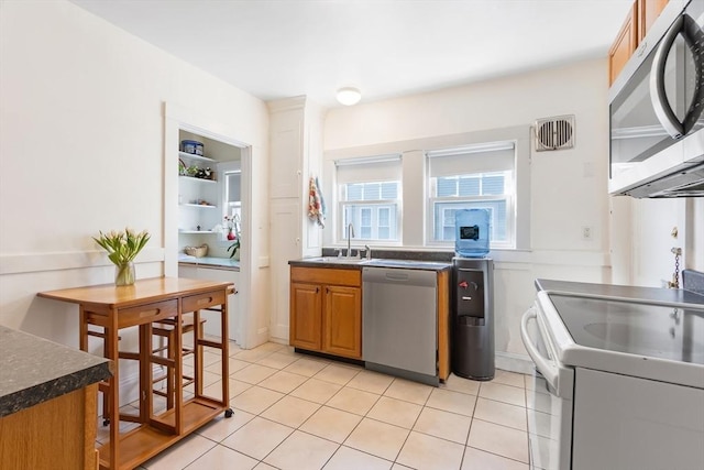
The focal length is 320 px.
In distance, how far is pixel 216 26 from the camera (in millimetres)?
2178

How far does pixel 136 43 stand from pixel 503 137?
2970mm

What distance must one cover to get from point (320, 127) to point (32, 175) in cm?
247

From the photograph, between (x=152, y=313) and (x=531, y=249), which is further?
(x=531, y=249)

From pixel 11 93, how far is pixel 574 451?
2.82 metres

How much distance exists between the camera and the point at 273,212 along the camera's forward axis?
347 centimetres

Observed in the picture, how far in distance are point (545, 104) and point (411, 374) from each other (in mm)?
2533

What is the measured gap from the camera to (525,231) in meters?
2.76

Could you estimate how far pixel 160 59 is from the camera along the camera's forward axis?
2445 millimetres

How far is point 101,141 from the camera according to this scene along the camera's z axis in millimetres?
2098

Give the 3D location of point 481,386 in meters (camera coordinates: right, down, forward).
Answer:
(1.01, 1.19, 2.50)

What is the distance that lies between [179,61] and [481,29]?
2312 mm

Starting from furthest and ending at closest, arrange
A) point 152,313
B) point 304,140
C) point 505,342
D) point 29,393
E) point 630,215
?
point 304,140
point 505,342
point 630,215
point 152,313
point 29,393

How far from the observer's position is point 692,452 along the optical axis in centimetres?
63

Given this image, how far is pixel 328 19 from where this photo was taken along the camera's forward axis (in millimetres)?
2086

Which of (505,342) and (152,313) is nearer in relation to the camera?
(152,313)

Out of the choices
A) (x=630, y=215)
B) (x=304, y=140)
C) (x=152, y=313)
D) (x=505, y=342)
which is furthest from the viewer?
(x=304, y=140)

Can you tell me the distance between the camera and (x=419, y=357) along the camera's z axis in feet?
8.36

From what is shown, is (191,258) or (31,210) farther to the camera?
(191,258)

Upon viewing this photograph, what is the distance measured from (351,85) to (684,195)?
241 cm

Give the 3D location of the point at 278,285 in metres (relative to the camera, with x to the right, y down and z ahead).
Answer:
(-0.79, 0.54, 3.44)

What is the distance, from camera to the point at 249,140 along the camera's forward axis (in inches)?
127

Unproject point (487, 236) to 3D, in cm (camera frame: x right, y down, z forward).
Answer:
(119, 1, 279)
